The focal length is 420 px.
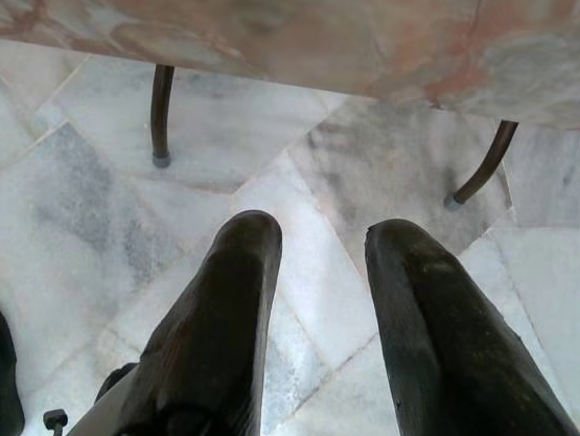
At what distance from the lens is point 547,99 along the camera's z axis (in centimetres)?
38.6

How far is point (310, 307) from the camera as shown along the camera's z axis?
67.2 cm

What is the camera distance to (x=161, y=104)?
52.6 cm

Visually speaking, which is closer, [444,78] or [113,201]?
[444,78]

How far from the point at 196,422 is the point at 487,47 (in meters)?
0.337

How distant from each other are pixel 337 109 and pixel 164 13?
0.423 m

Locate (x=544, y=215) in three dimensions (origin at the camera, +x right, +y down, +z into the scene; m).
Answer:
(0.447, -0.004, 0.732)

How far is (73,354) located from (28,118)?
0.361 meters

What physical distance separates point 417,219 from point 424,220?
0.013m

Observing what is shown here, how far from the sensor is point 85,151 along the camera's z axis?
643 millimetres

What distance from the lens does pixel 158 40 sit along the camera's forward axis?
0.353 m

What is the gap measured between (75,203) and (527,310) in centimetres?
75.7

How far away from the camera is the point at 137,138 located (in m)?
0.653

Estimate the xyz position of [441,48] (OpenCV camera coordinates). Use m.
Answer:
(0.117, -0.131, 0.321)

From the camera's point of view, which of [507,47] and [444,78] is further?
[444,78]

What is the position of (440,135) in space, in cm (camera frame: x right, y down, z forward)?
(25.7, -14.1, 71.5)

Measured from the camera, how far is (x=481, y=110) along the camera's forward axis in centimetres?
42.4

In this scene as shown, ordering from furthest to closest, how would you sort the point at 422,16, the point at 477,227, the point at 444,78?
the point at 477,227, the point at 444,78, the point at 422,16

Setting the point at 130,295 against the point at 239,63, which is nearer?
the point at 239,63

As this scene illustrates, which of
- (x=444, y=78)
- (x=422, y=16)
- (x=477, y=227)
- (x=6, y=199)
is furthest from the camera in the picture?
(x=477, y=227)

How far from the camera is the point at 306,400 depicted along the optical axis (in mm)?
663

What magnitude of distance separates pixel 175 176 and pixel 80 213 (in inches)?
5.89

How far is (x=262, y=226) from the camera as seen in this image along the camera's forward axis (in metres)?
0.095
